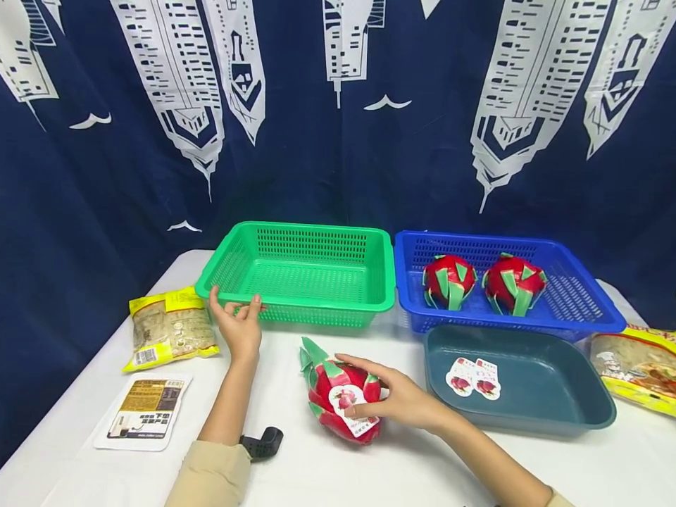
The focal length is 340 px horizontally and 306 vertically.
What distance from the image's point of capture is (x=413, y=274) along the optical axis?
2.514ft

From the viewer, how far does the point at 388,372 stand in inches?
17.26

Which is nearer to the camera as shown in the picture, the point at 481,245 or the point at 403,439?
the point at 403,439

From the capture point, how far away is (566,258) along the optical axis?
68.1cm

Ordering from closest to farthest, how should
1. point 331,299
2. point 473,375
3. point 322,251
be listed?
point 473,375 < point 331,299 < point 322,251

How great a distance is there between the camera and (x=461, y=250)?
0.76 metres

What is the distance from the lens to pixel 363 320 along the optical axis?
2.025 feet

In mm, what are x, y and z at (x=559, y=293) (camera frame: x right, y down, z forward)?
(429, 86, 669)

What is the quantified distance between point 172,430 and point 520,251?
740 millimetres

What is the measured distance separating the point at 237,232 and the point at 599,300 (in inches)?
26.85

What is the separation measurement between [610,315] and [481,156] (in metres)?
0.35

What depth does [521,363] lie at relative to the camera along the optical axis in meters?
0.58

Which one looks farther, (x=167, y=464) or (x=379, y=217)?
(x=379, y=217)

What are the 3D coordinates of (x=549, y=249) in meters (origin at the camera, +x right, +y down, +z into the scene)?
(0.441, -0.010, 0.718)

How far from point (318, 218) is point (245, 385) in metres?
0.42

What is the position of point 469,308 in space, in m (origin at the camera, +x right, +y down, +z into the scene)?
(0.264, 0.124, 0.687)

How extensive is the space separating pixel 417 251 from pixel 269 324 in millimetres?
369

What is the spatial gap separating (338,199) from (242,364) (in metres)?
0.41

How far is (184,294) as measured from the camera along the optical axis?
62.9 cm

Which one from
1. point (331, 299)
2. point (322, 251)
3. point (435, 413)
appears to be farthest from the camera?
point (322, 251)

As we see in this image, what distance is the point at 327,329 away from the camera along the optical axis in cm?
63.4

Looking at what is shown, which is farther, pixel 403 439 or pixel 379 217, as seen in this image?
pixel 379 217

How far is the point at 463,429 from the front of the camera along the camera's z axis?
37.7cm
